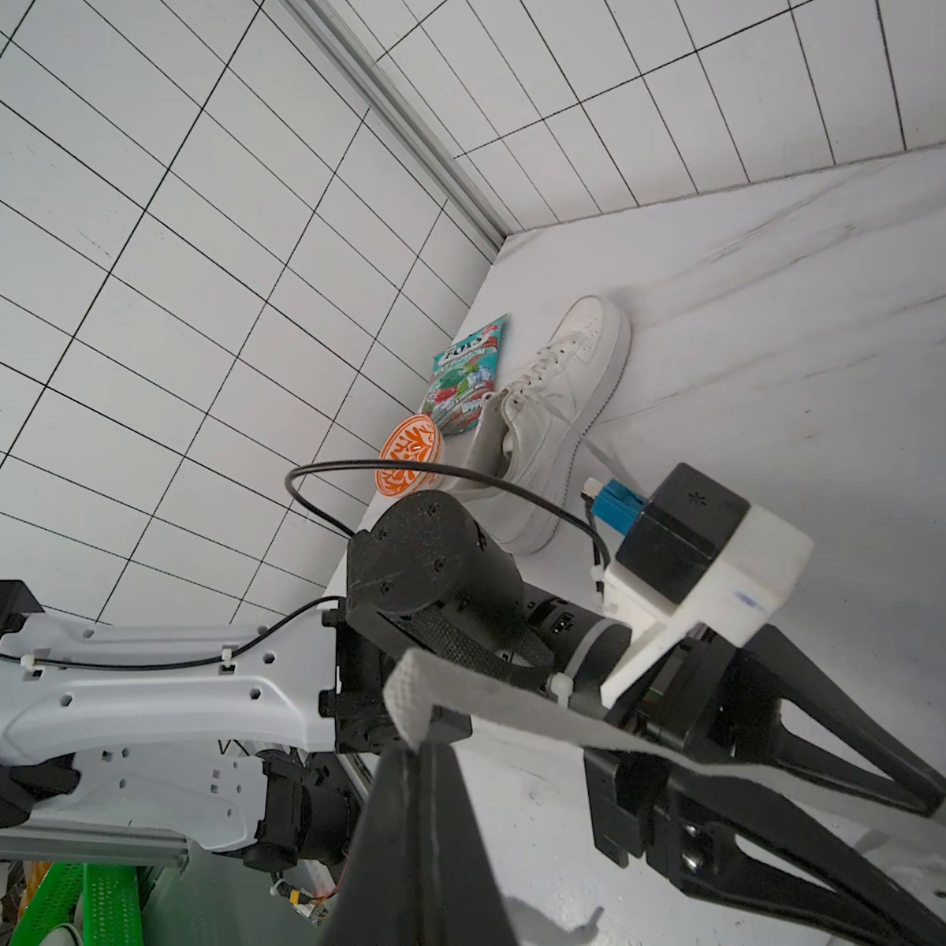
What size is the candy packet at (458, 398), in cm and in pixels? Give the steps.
True size ≈ 15.4 cm
Opposite edges: (450, 434), (475, 333)
Size in pixels = √((475 − 450)² + (434 − 333)²) = 104 px
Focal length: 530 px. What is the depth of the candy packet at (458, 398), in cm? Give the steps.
Depth = focal length × true size ÷ size in pixels = 530 × 15.4 ÷ 104 = 78.5 cm
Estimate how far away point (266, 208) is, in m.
0.706
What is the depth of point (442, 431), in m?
0.729
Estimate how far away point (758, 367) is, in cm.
46.0
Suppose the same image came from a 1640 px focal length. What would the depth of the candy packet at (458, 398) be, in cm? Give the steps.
Depth = focal length × true size ÷ size in pixels = 1640 × 15.4 ÷ 104 = 242.8 cm
